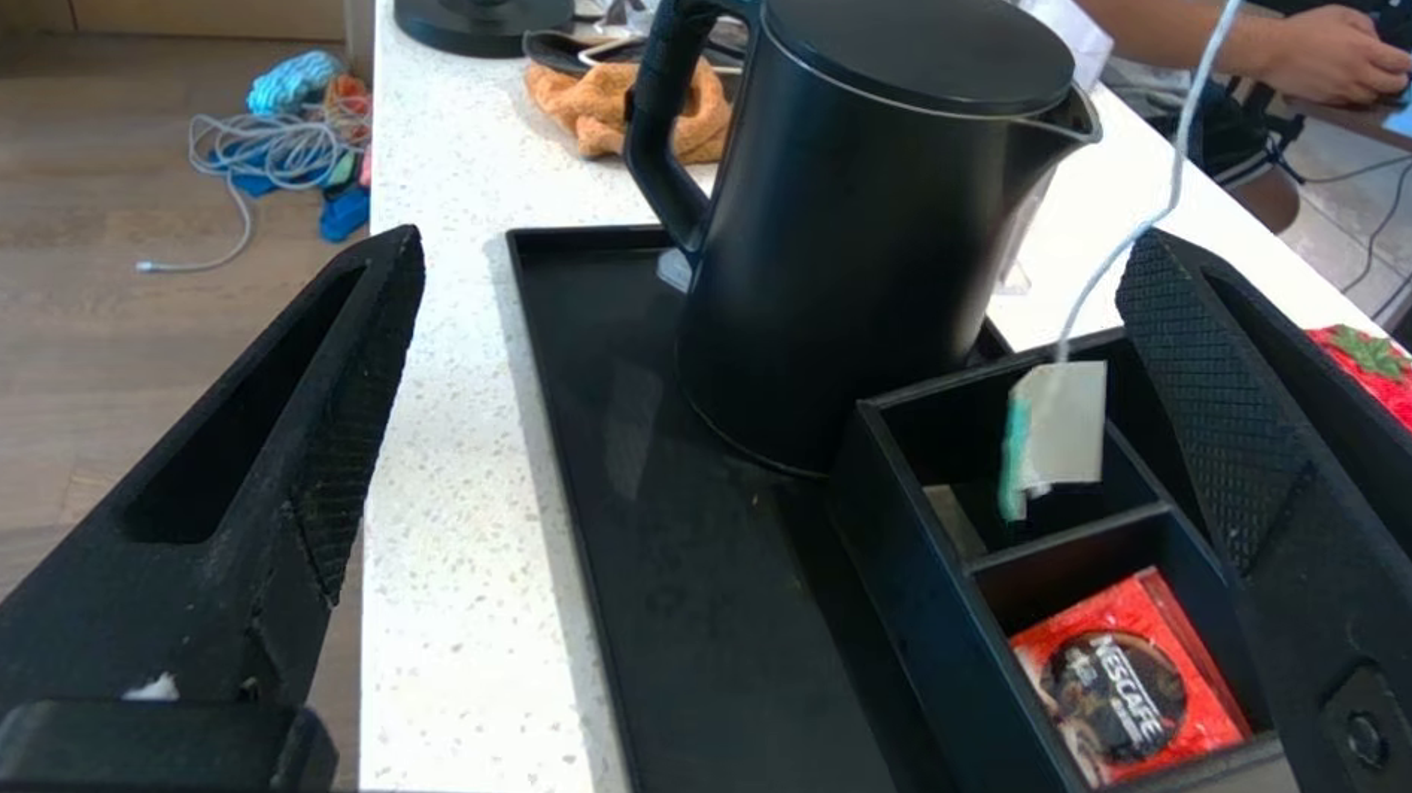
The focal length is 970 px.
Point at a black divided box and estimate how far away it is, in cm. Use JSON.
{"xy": [966, 577], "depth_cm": 31.6}
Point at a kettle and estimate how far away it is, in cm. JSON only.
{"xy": [913, 108], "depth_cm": 32.8}
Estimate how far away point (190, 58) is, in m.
2.25
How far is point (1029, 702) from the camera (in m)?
0.28
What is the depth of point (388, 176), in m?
0.58
